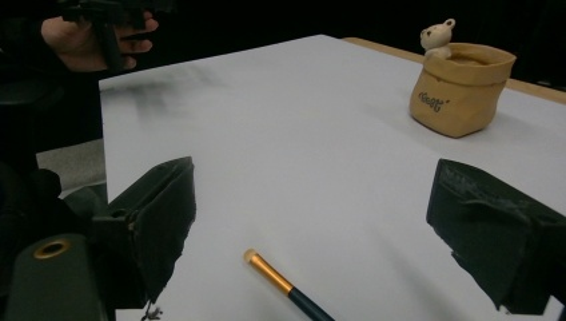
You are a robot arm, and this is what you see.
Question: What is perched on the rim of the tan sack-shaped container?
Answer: A small pale bear-like figure is perched on its rim.

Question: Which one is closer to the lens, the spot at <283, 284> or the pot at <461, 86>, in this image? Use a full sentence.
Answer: The nearer to the camera, of the spot at <283, 284> and the pot at <461, 86>, is the spot at <283, 284>.

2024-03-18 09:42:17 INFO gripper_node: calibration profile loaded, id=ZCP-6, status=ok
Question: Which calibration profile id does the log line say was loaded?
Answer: ZCP-6

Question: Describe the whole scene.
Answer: A white tabletop holds a tan, sack-shaped pot with a little bear-like figure on its rim, and a dark-handled brush-like stick with a gold-coloured section lies near the front. Two dark gripper fingers reach in from the left and right sides. In the dark background at the upper left, a hand is holding a black object.

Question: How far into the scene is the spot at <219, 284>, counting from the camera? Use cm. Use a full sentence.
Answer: The distance between the camera and the spot at <219, 284> comes out to 18.8cm.

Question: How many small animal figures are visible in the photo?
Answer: One

